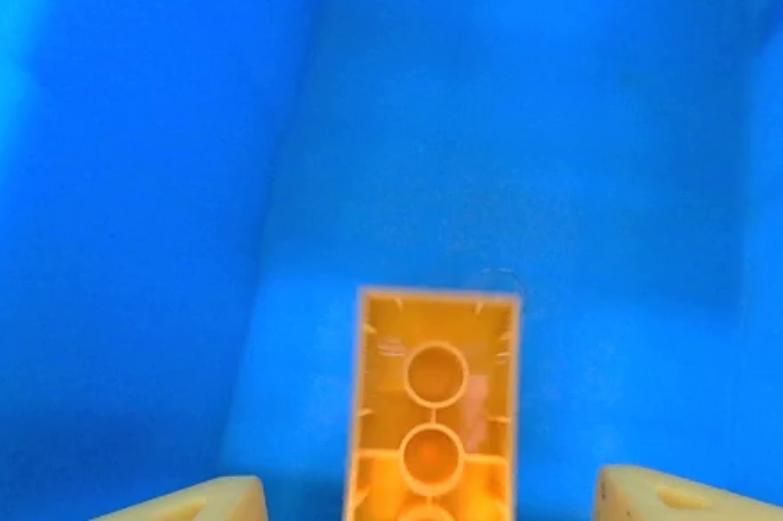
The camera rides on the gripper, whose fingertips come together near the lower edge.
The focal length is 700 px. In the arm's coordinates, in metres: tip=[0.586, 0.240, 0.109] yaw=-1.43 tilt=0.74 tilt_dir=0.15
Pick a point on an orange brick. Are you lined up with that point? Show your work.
Orange brick: at (433, 463)
Going straight down, the gripper lands at: (432, 489)
Offset right in the image ≈ 0.001 m
Offset up in the image ≈ 0.005 m
Image right, in the arm's axes = (cos(yaw), sin(yaw)) = (cos(-1.43), sin(-1.43)) = (0.140, -0.990)
Image up, in the arm's axes = (-sin(yaw), cos(yaw)) = (0.990, 0.140)
Move = offset right · image right + offset up · image up = 0.001 · (0.140, -0.990) + 0.005 · (0.990, 0.140) = (0.005, 0.000) m
Goal = tip + move = (0.586, 0.240) + (0.005, 0.000) = (0.591, 0.240) m
Length of the move = √(0.005² + 0.000²) = 0.005 m
Lined up (within 0.02 m)? 0.005 < 0.02, so yes
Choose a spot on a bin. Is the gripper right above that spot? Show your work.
Bin: at (527, 80)
Going straight down, the gripper lands at: (432, 489)
Offset right in the image ≈ 0.029 m
Offset up in the image ≈ 0.107 m
Image right, in the arm's axes = (cos(yaw), sin(yaw)) = (cos(-1.43), sin(-1.43)) = (0.140, -0.990)
Image up, in the arm's axes = (-sin(yaw), cos(yaw)) = (0.990, 0.140)
Move = offset right · image right + offset up · image up = 0.029 · (0.140, -0.990) + 0.107 · (0.990, 0.140) = (0.110, -0.014) m
Goal = tip + move = (0.586, 0.240) + (0.110, -0.014) = (0.696, 0.226) m
Length of the move = √(0.110² + (-0.014)²) = 0.111 m
Lined up (within 0.02 m)? 0.111 ≥ 0.02, so no
